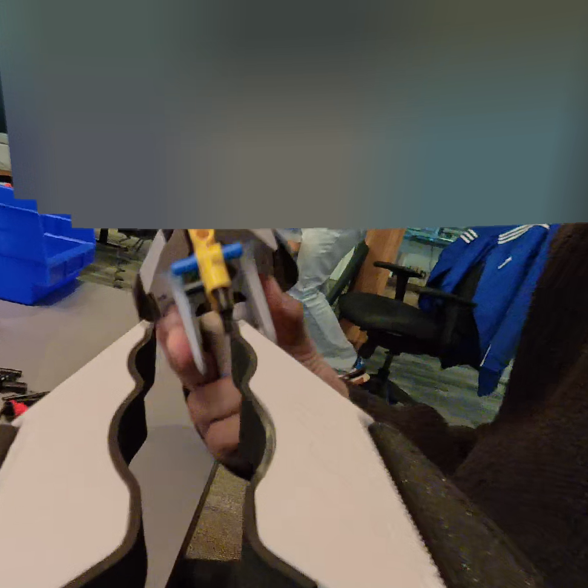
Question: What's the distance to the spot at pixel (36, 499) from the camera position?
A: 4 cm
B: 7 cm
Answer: B: 7 cm

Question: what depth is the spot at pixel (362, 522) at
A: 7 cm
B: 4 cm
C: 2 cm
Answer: A: 7 cm

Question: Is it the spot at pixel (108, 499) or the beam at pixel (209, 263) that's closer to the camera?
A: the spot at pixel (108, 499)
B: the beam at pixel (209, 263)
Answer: A: the spot at pixel (108, 499)

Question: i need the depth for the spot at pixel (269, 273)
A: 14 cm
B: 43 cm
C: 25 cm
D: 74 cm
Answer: C: 25 cm

